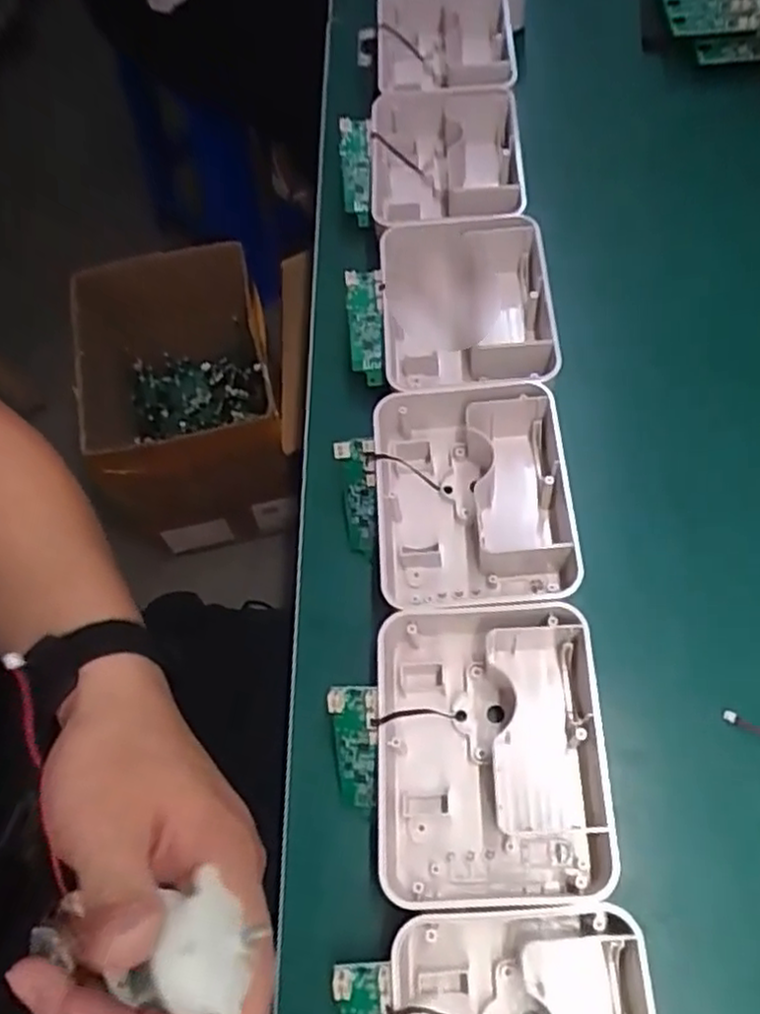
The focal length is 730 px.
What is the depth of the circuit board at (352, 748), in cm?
33.7
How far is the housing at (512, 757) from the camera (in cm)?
33.5
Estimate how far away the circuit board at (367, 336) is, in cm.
43.8
